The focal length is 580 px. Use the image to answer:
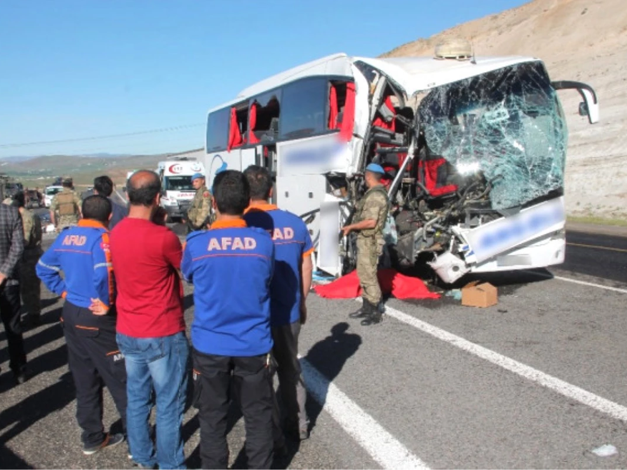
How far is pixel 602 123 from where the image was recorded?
104ft

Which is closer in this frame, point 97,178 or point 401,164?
point 97,178

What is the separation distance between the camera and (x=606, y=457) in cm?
354

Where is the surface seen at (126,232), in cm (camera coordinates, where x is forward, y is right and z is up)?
(326, -105, 1)

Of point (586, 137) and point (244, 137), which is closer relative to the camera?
point (244, 137)

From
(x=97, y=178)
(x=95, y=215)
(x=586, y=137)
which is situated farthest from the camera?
(x=586, y=137)

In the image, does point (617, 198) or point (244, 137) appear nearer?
point (244, 137)

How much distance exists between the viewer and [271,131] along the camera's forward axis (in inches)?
448

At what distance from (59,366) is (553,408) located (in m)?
4.54

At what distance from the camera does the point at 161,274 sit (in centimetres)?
328

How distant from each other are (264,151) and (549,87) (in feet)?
18.1

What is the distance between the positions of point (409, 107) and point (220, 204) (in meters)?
5.78

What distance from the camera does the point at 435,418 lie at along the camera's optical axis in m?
4.19

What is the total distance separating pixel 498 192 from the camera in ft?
26.3

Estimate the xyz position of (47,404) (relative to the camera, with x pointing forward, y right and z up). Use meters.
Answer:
(4.79, -2.19, -1.40)

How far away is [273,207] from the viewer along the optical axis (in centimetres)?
387

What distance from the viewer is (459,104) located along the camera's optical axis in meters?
8.11

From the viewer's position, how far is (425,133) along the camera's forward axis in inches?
321

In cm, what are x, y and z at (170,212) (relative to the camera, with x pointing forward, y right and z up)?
(2290, -564, 90)

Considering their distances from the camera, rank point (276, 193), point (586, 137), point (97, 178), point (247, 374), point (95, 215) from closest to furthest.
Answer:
point (247, 374) < point (95, 215) < point (97, 178) < point (276, 193) < point (586, 137)

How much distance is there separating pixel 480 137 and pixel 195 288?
19.8 feet

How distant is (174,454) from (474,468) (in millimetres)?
1806

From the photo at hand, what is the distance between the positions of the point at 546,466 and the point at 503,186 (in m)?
5.15
